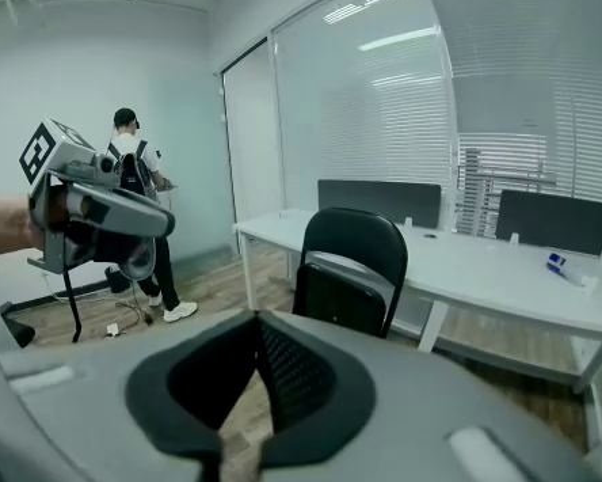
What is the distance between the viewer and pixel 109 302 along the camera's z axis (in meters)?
1.45

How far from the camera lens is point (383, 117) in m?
1.07

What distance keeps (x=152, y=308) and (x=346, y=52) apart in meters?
2.53

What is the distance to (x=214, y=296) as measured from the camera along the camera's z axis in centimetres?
177.7

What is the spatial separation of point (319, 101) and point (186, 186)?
1739 mm

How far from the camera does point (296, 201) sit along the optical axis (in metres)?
1.70

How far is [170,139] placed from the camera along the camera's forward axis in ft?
5.83

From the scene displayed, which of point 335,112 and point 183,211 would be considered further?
point 183,211

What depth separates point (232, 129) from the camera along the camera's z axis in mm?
2045

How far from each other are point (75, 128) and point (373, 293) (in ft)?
8.73

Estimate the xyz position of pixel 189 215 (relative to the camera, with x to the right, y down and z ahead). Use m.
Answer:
(-1.339, -0.286, 2.196)

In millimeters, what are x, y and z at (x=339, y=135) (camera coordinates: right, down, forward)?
(283, -699, 1274)

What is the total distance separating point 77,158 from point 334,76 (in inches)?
60.36

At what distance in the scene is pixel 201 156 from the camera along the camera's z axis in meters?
2.11

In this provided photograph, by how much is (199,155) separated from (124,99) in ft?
3.55

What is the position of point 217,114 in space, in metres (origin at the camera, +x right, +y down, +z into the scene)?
(-1.006, -1.584, 2.103)

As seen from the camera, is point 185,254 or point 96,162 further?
point 185,254

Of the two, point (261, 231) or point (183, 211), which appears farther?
point (183, 211)

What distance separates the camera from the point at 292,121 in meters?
1.48

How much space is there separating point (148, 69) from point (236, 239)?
2.39 metres

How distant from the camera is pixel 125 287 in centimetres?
168.9

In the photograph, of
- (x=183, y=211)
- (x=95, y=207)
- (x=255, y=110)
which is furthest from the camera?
(x=183, y=211)

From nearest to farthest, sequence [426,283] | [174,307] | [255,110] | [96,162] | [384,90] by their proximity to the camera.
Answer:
[96,162] < [426,283] < [384,90] < [174,307] < [255,110]
